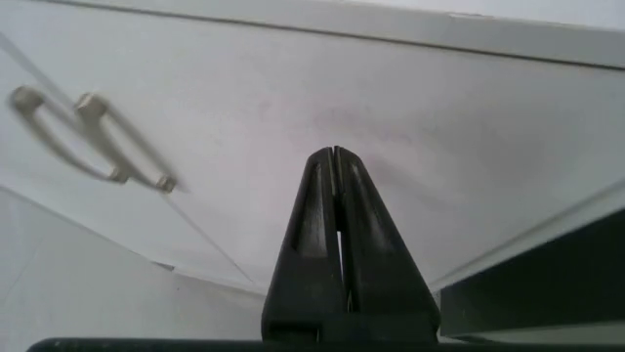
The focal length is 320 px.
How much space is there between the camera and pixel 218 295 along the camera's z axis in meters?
0.882

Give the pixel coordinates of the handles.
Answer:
[93,142]

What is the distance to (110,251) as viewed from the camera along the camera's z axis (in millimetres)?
909

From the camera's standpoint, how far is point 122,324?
85.5 centimetres
